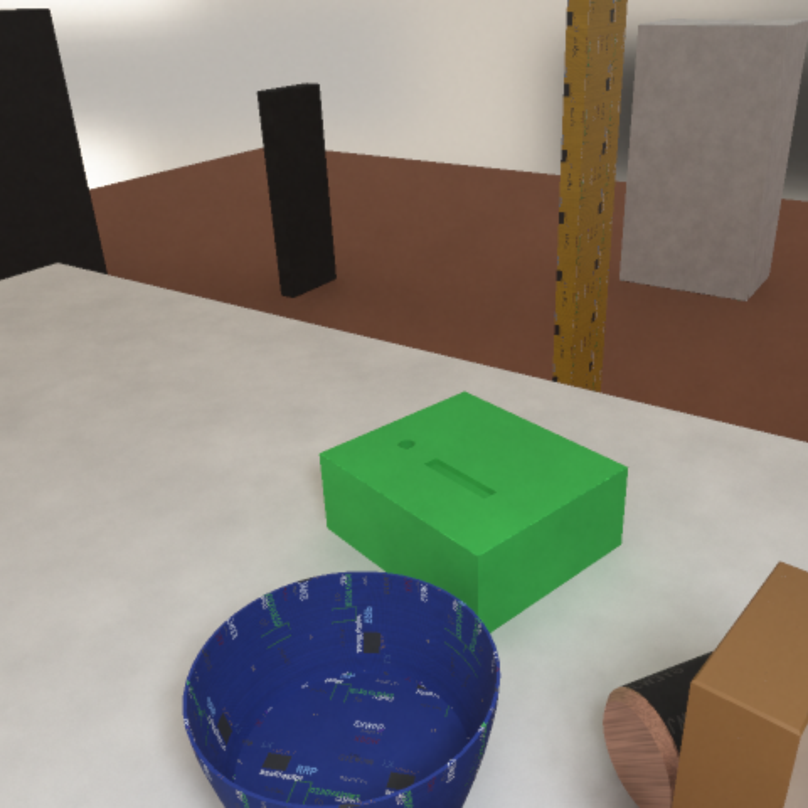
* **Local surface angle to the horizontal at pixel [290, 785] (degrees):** 0
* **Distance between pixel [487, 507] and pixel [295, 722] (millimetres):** 141
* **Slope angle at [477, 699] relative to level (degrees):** 77
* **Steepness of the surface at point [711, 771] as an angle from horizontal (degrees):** 90
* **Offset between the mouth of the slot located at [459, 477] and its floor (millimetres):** 4
